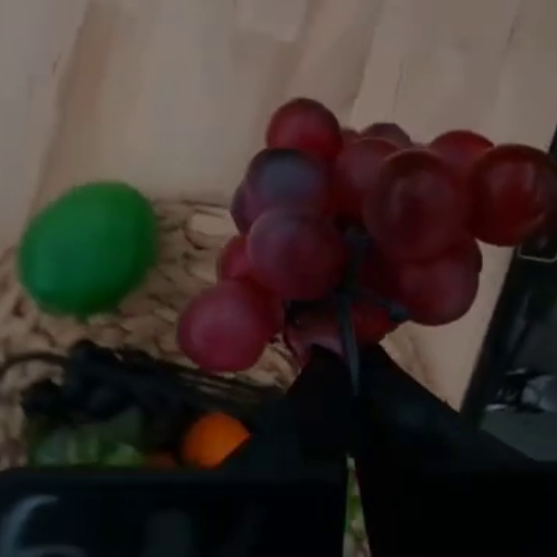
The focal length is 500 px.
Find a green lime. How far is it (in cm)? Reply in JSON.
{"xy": [87, 245], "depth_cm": 26.9}
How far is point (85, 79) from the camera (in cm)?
32.7
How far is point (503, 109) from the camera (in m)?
0.362
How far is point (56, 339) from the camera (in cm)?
33.0
